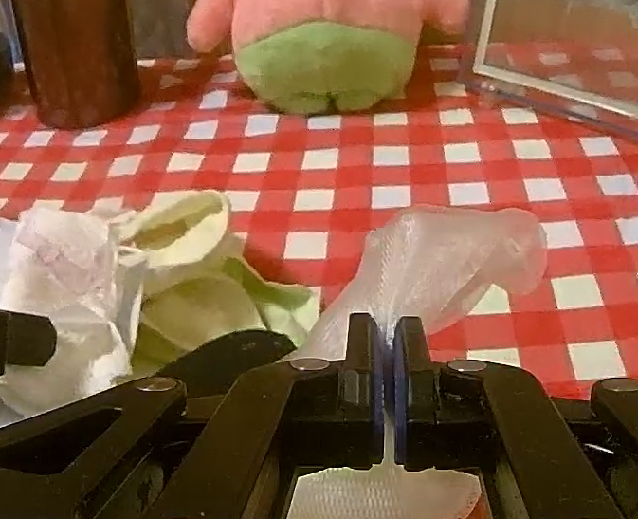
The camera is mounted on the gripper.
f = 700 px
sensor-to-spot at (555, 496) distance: 0.064 m
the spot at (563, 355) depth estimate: 0.356 m
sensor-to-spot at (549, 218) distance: 0.450 m
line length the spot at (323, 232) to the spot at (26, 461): 0.393 m
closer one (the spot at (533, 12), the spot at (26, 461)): the spot at (26, 461)
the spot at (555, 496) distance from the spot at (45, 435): 0.057 m
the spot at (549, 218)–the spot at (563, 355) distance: 0.124 m
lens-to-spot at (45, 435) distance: 0.079 m
